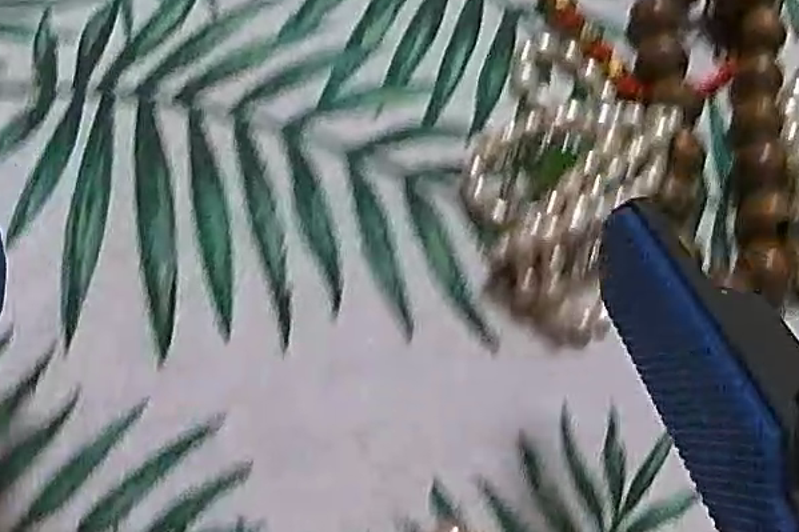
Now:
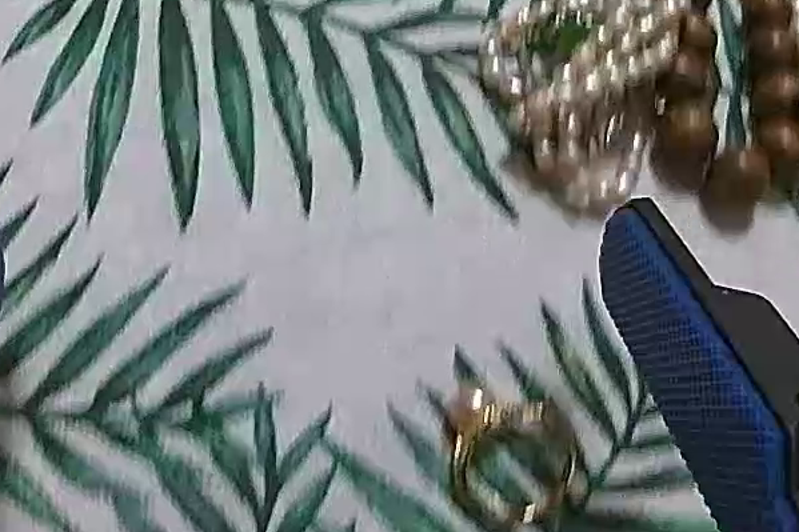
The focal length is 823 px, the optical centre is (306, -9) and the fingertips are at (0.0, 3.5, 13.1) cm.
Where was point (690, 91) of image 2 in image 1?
[676, 215]
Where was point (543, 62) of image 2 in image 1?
[528, 181]
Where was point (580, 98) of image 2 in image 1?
[565, 232]
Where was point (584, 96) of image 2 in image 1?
[569, 230]
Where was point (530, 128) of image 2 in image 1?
[512, 259]
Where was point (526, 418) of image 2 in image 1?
out of view
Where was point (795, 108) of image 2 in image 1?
[782, 229]
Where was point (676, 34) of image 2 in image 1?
[665, 156]
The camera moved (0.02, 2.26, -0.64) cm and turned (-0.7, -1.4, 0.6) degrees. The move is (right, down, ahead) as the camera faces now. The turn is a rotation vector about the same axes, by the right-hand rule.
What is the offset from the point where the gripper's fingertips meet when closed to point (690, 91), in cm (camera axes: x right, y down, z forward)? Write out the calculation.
Match in image 1: (676, 215)
Lens distortion: too large to triangulate
Estimated depth ≈ 15.9 cm
Right of the camera ≈ 8.1 cm
Down from the camera ≈ 2.1 cm
From the fingertips = (right, down, depth) - fingertips = (8.1, 2.1, 15.9) - (0.0, 3.5, 13.1) = (8.1, -1.4, 2.8) cm
If I closed now, would that point be between the fingertips? no
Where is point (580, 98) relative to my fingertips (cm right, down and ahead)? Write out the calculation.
Match in image 1: (565, 232)
Lens distortion: too large to triangulate
Estimated depth ≈ 15.0 cm
Right of the camera ≈ 5.2 cm
Down from the camera ≈ 2.0 cm
From the fingertips = (right, down, depth) - fingertips = (5.2, 2.0, 15.0) - (0.0, 3.5, 13.1) = (5.2, -1.5, 1.9) cm
If I closed now, would that point be between the fingertips? no
